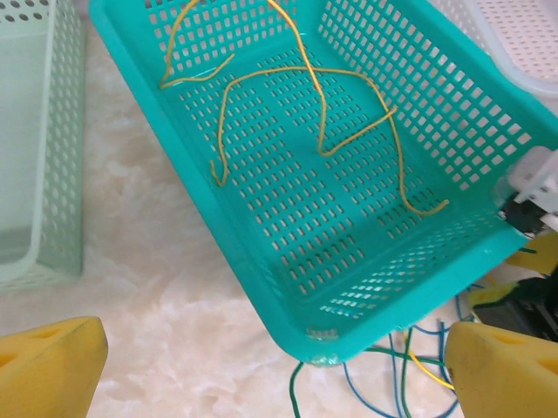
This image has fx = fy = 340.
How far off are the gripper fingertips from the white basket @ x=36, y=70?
43.7 cm.
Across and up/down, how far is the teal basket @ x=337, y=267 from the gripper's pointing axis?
Right 5.6 cm / down 10.8 cm.
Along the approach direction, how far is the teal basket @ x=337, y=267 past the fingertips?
18.5 cm.
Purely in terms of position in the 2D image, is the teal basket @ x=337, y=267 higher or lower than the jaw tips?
Higher.
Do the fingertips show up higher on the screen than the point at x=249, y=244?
No.
